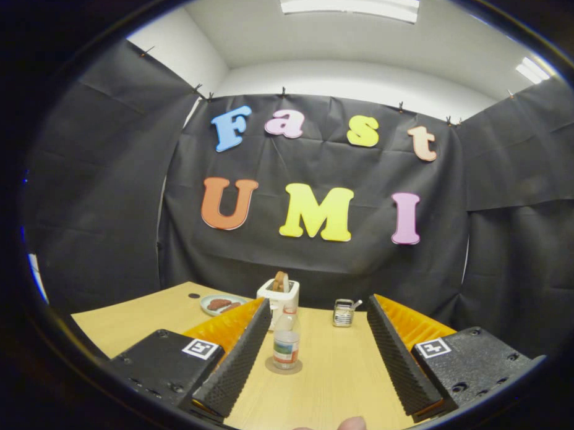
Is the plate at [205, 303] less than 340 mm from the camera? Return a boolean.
False
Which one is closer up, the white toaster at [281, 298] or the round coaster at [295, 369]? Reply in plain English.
Going with the round coaster.
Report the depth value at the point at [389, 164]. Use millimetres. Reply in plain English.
It's about 980 mm away.
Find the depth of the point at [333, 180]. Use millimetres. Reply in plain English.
1013 mm.
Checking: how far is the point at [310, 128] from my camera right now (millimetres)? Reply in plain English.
Roughly 1106 mm.
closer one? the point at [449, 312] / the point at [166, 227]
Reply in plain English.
Closer: the point at [449, 312]
